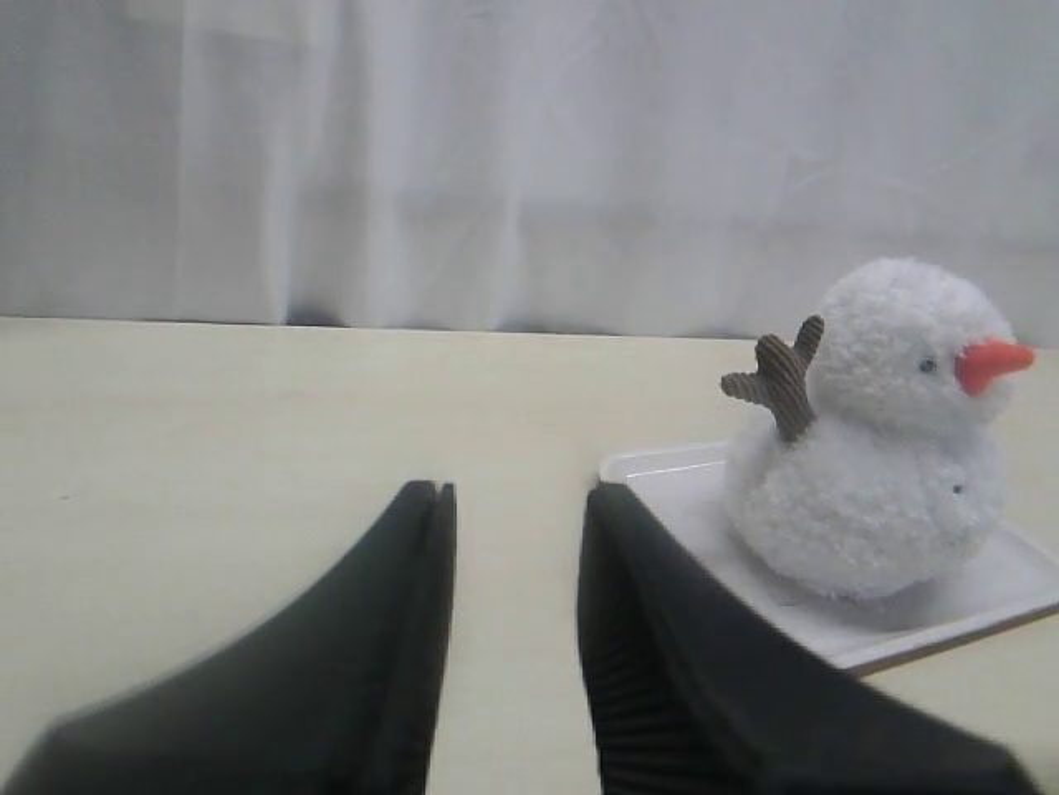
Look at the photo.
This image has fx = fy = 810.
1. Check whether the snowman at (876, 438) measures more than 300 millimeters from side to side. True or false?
false
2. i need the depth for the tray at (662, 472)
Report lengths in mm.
556 millimeters
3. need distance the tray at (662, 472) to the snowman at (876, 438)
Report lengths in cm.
17.8 centimeters
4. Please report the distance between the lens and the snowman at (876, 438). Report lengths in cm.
40.1 centimeters
